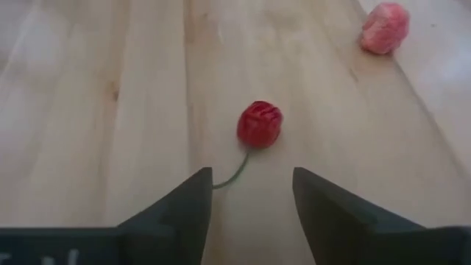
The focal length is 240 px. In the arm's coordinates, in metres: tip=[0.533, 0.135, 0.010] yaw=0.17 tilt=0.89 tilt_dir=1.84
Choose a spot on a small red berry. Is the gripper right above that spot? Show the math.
Small red berry: at (259, 123)
Where the gripper would land: (257, 184)
Error right in the picture ≈ 0.003 m
Error up in the picture ≈ 0.028 m
Picture right, in the arm's axes = (cos(yaw), sin(yaw)) = (cos(0.17), sin(0.17)) = (0.986, 0.169)
Picture up, in the arm's axes = (-sin(yaw), cos(yaw)) = (-0.169, 0.986)
Move = error right * picture right + error up * picture up = 0.003 * (0.986, 0.169) + 0.028 * (-0.169, 0.986) = (-0.002, 0.028) m
Target = tip + move = (0.533, 0.135) + (-0.002, 0.028) = (0.531, 0.163) m
Length of the move = sqrt((-0.002)^2 + 0.028^2) = 0.028 m
Lined up (within 0.02 m)? 0.028 >= 0.02, so no
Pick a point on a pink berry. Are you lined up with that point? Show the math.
Pink berry: at (383, 27)
Where the gripper would land: (257, 184)
Error right in the picture ≈ 0.083 m
Error up in the picture ≈ 0.091 m
Picture right, in the arm's axes = (cos(yaw), sin(yaw)) = (cos(0.17), sin(0.17)) = (0.986, 0.169)
Picture up, in the arm's axes = (-sin(yaw), cos(yaw)) = (-0.169, 0.986)
Move = error right * picture right + error up * picture up = 0.083 * (0.986, 0.169) + 0.091 * (-0.169, 0.986) = (0.066, 0.104) m
Target = tip + move = (0.533, 0.135) + (0.066, 0.104) = (0.599, 0.239) m
Length of the move = sqrt(0.066^2 + 0.104^2) = 0.123 m
Lined up (within 0.02 m)? 0.123 >= 0.02, so no
